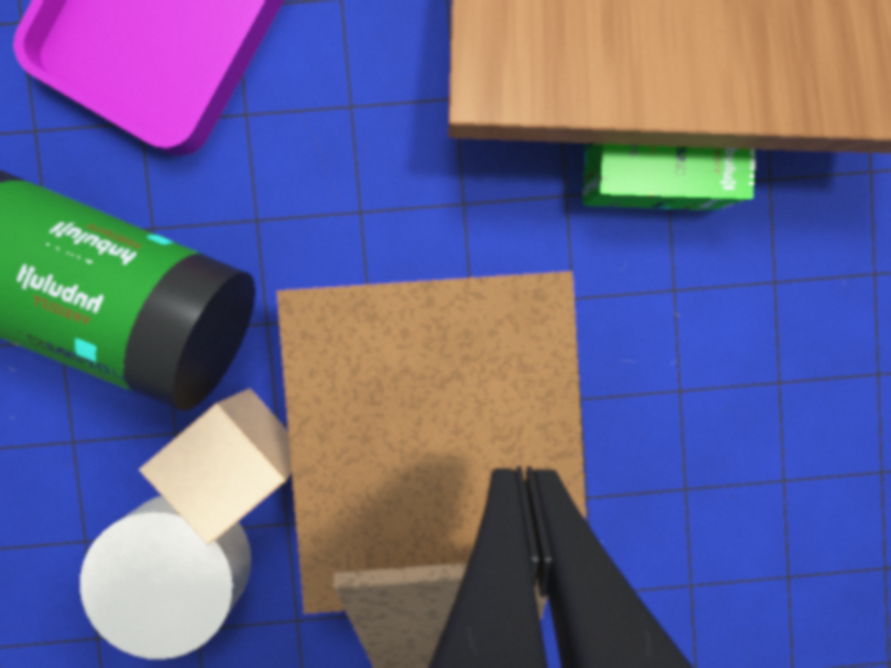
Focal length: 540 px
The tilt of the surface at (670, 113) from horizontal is 15 degrees.
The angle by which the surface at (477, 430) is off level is 0 degrees.
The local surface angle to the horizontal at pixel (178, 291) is 34 degrees.
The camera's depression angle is 87 degrees.
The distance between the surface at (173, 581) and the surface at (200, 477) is 4.5 cm.
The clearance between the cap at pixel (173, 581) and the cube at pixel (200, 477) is 0.4 cm.
